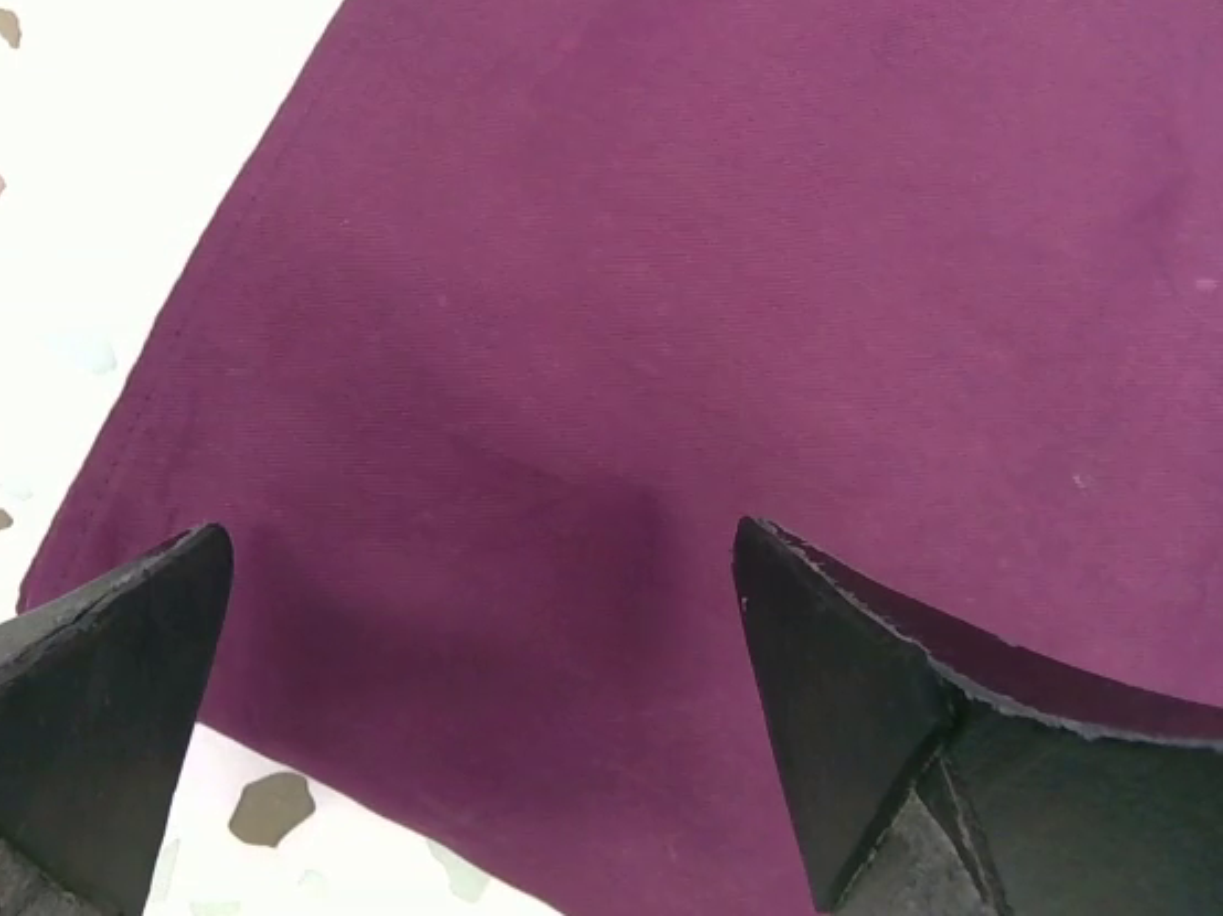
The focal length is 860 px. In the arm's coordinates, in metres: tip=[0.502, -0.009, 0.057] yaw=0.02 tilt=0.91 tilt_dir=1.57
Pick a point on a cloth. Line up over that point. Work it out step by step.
Cloth: pixel (685, 197)
Going straight down, the gripper lands at: (486, 517)
Error right in the image: about 0.044 m
Error up in the image: about 0.071 m
Image right, in the arm's axes = (cos(yaw), sin(yaw)) = (cos(0.02), sin(0.02)) = (1.000, 0.020)
Image up, in the arm's axes = (-sin(yaw), cos(yaw)) = (-0.020, 1.000)
Move = error right * image right + error up * image up = 0.044 * (1.000, 0.020) + 0.071 * (-0.020, 1.000) = (0.043, 0.072) m
Goal = tip + move = (0.502, -0.009) + (0.043, 0.072) = (0.545, 0.063) m
Distance to move = sqrt(0.043^2 + 0.072^2) = 0.084 m
Lined up before moving (within 0.02 m)? 0.084 >= 0.02, so no
